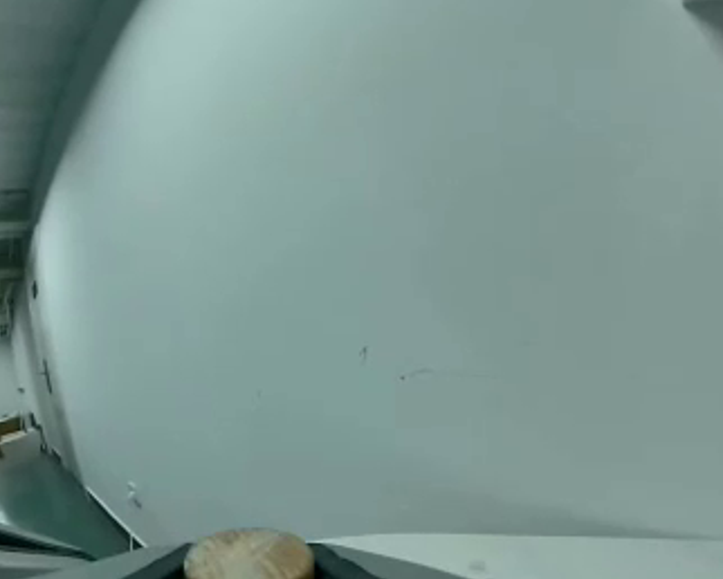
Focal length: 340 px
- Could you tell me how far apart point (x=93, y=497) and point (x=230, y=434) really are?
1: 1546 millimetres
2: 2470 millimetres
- 2
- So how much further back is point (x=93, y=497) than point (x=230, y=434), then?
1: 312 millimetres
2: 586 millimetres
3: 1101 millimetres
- 3
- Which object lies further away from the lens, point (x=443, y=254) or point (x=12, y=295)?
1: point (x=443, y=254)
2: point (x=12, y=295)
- 2
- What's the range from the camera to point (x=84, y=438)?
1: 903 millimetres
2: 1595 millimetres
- 2
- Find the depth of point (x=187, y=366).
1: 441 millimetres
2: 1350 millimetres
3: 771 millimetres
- 3
